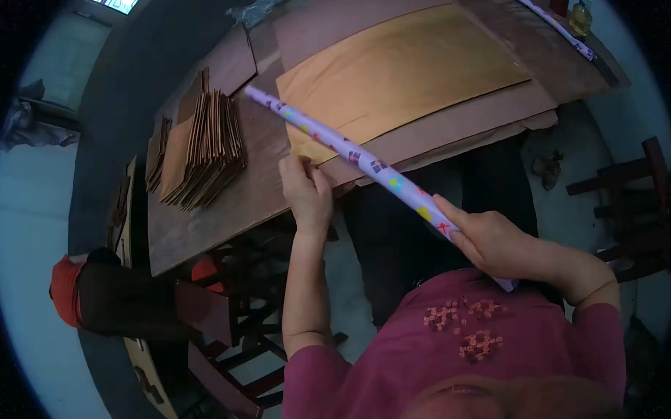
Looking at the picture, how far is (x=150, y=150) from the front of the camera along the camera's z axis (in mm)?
732

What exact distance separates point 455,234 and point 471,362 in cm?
16.4

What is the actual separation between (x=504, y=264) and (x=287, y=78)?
1.861ft

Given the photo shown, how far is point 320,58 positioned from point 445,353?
59.5 cm

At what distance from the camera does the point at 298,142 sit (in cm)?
41.6

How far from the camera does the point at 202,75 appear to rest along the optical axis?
66.5 cm

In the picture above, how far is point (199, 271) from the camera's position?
81.4 cm

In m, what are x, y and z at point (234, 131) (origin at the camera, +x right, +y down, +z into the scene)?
(-0.249, -0.196, 0.500)

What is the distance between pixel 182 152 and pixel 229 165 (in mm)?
157

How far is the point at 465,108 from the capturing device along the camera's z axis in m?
0.310

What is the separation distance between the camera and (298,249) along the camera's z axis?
0.361 meters

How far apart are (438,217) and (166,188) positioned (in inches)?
22.65

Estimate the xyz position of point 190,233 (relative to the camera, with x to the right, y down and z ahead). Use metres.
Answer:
(-0.421, 0.064, 0.556)

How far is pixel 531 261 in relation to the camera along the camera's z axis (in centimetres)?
18.0

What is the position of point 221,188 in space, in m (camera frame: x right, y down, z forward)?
(-0.281, -0.055, 0.507)

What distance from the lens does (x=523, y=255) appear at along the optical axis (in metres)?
0.187

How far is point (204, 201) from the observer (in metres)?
0.527
